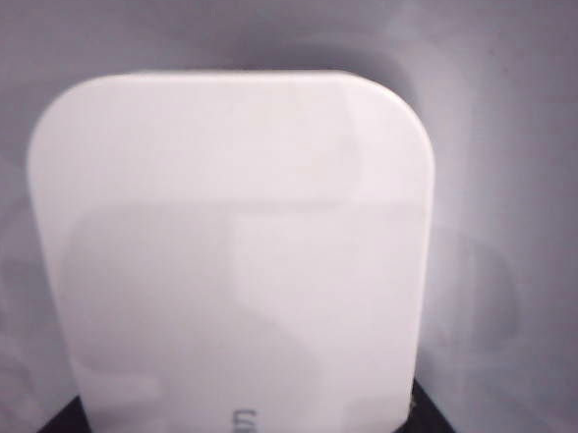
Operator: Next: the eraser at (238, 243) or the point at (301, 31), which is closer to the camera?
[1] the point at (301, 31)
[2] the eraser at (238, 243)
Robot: [2]
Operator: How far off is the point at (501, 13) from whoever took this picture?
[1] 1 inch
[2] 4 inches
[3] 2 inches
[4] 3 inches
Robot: [2]
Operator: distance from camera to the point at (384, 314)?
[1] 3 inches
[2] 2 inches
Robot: [1]
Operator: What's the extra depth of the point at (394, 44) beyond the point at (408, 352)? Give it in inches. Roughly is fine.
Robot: 1 inch
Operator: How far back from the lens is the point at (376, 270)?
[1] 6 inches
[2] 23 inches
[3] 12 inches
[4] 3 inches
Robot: [4]
